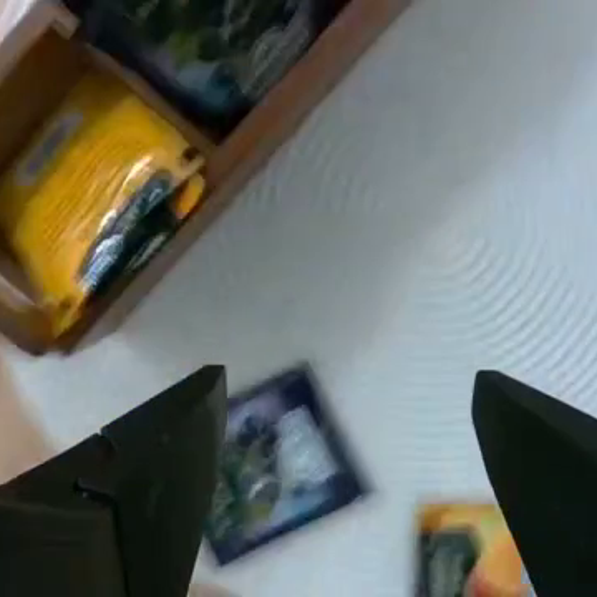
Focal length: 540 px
> With a barrier placed midway between the orange sachet @ (473, 548) and the dark sachet @ (277, 461), which side of it in the image, right or left, would the arm reach to grab the dark sachet @ (277, 461)?
left
> After a 90-degree counterclockwise rotation of the image, is the orange sachet @ (473, 548) positioned above or below the dark sachet @ (277, 461)?
above
